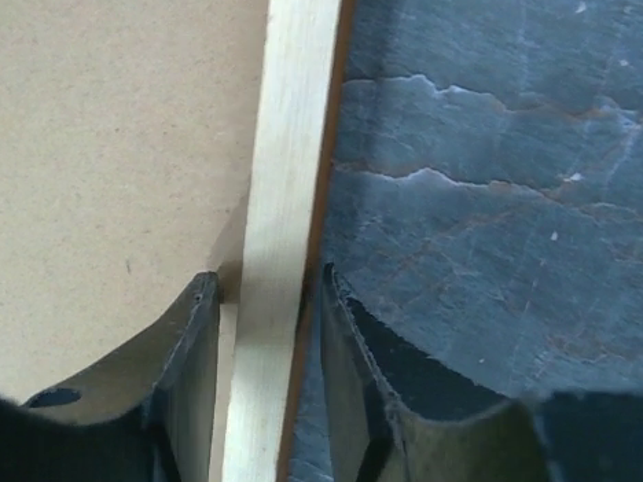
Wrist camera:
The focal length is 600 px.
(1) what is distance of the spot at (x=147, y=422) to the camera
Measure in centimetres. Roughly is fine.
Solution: 6
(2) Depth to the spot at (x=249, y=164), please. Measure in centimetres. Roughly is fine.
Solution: 15
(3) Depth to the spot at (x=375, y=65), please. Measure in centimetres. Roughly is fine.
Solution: 14
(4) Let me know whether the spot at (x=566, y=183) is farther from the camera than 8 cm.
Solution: Yep
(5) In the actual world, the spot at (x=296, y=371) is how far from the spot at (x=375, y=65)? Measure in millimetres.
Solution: 80
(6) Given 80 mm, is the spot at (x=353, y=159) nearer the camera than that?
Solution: Nope
